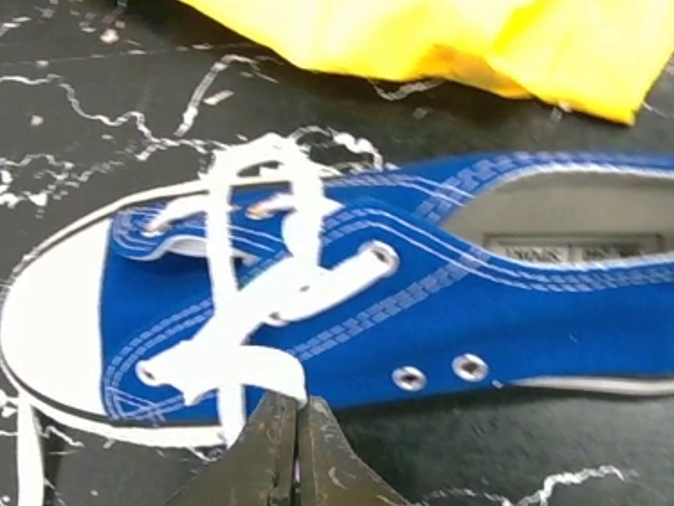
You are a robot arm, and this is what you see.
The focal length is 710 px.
Question: Which is the more distant of point 620,463 and point 107,184? Answer in a sentence.
Answer: Point 107,184 sits farther back.

Question: Please report the distance between the lens and point 101,72. Answer in a sentence.
Answer: I'd estimate 30.6 cm.

Question: Can you estimate how far point 38,98 is from point 211,287? Tell me briefly.
Answer: Straight line: 16.5 cm.

Question: Depth reading at point 38,98? Tell me briefly.
Answer: Looks like 31.4 cm.

Question: What's the depth of point 566,17 in this frame? Tell me briefly.
Answer: Estimated at 23.0 cm.

Question: If you stretched a string from point 107,184 straight to point 148,379, how long would it be? Answer in a sentence.
Answer: The distance is about 10.9 cm.

Question: Length of the straight line joining point 620,463 and point 101,72? Tell me briefly.
Answer: approx 25.3 cm

